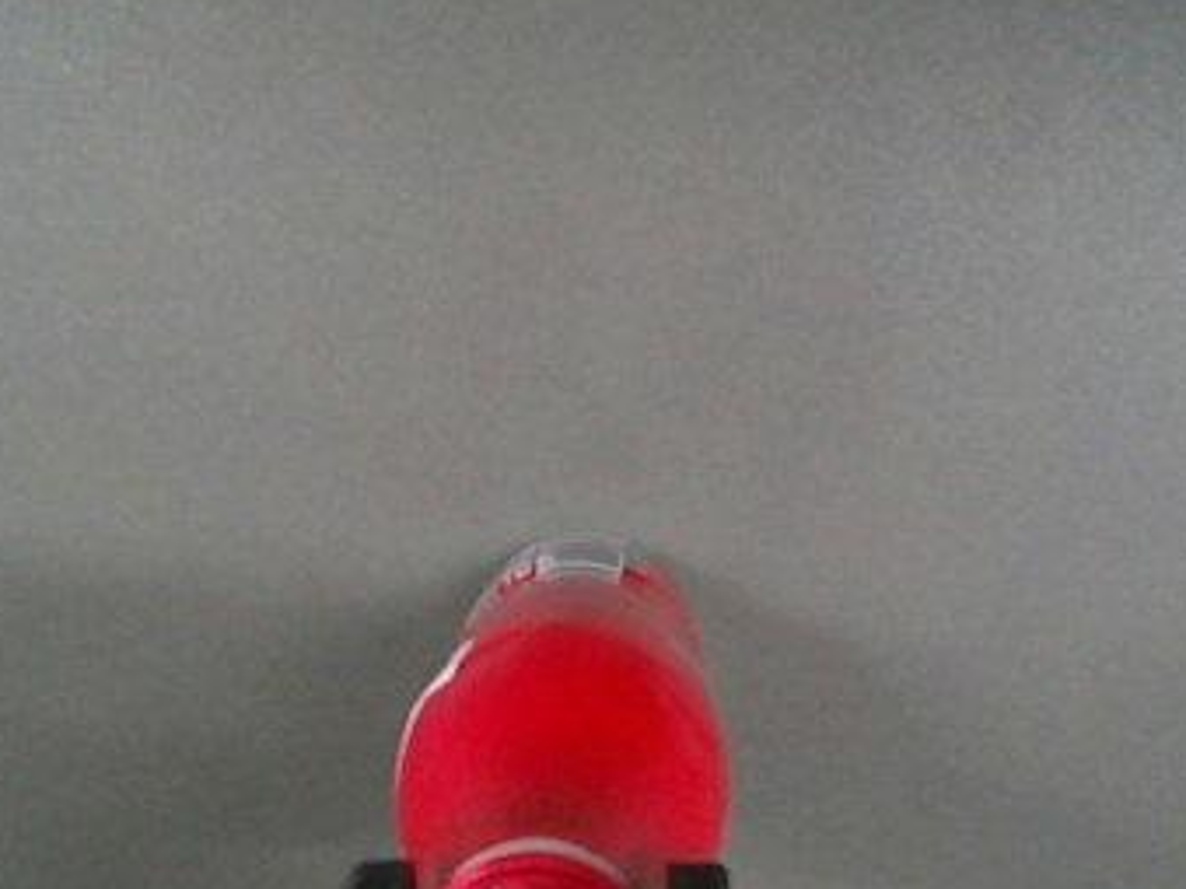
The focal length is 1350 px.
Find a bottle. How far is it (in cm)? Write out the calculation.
Location: (565, 771)
Opposite edges: (407, 850), (718, 850)
Apparent size = 718 - 407 = 311 px
Real size ≈ 4.0 cm
Depth = focal length * real size / apparent size = 1350 * 4.0 / 311 = 17.4 cm
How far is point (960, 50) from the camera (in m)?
0.291
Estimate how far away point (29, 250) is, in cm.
29.1
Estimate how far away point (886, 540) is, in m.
0.300
